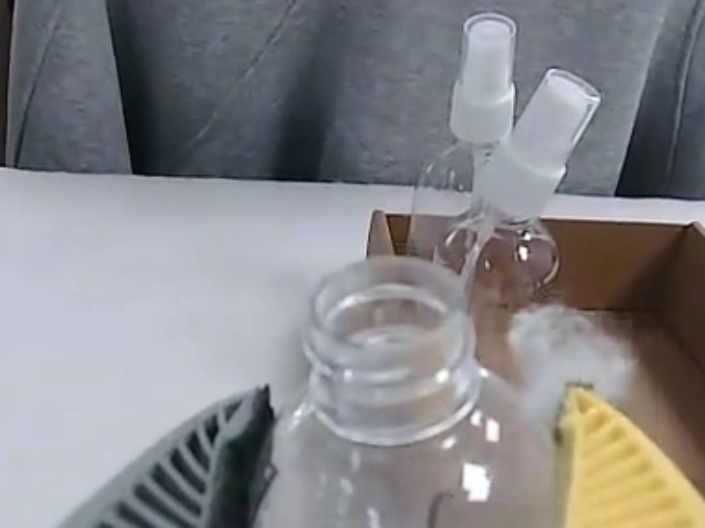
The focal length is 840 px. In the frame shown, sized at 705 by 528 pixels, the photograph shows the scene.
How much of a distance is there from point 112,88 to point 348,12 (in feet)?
0.48

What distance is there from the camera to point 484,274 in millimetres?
274

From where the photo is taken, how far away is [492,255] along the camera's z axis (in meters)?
0.27

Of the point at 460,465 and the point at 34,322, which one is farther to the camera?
the point at 34,322

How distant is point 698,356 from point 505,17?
20.3cm

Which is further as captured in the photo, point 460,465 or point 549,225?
point 549,225

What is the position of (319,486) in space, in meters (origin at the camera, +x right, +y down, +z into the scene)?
(-0.005, 0.030, 0.115)

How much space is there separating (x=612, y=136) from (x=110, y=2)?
0.30 meters

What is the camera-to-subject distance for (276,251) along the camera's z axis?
422 millimetres

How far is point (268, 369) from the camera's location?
344 millimetres

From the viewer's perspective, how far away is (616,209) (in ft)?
1.62

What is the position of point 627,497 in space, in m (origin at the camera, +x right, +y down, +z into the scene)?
(0.033, 0.028, 0.101)

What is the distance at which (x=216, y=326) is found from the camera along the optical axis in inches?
14.43

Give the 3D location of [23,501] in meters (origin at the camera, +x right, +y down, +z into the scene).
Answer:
(-0.107, 0.077, 0.279)

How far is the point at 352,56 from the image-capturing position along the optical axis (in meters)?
0.47

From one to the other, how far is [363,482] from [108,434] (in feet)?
0.71

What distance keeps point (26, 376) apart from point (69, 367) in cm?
1.6

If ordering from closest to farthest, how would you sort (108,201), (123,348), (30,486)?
(30,486) < (123,348) < (108,201)

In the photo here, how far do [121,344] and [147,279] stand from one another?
0.162 ft

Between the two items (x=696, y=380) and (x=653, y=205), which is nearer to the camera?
(x=696, y=380)

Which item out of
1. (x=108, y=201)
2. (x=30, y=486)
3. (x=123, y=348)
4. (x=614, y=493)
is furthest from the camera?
(x=108, y=201)

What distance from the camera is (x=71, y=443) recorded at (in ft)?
0.99

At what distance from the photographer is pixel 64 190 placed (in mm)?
457
